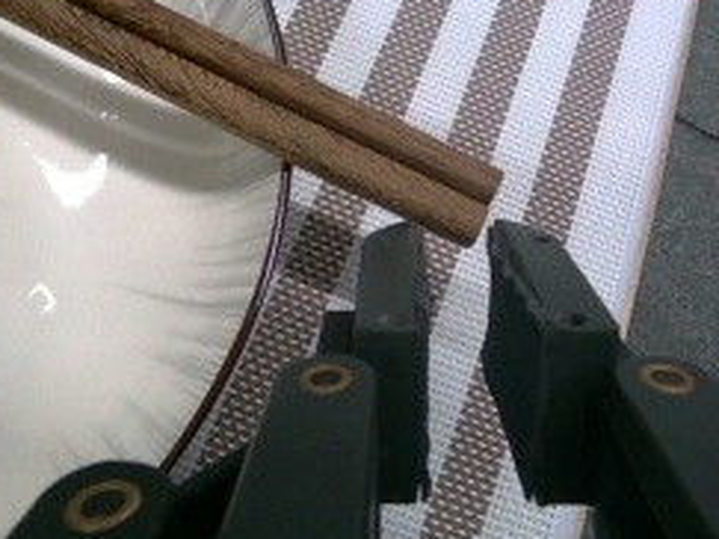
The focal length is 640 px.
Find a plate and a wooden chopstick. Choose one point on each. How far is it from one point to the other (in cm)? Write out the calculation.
Plate: pixel (28, 350), depth ≈ 11.5 cm
Wooden chopstick: pixel (306, 122), depth ≈ 10.6 cm
Difference in the image plane ≈ 6.5 cm
Depth difference = 11.5 − 10.6 = 0.9 cm
Straight-line distance = √(difference in the image plane² + depth difference²) = √(6.5² + 0.9²) = 6.6 cm
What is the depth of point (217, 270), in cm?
11.4
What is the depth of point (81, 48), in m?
0.110
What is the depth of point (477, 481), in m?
0.129
